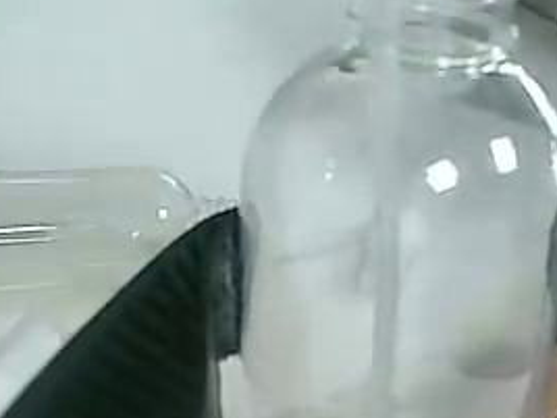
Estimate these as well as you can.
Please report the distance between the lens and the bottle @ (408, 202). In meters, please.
0.111 meters
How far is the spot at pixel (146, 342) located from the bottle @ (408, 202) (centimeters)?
3.3 centimeters
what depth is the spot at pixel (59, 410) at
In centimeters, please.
9.7 centimeters
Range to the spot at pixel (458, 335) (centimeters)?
11.9 centimeters
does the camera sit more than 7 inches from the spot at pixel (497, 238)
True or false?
False
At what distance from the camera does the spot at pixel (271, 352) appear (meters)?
0.128 meters
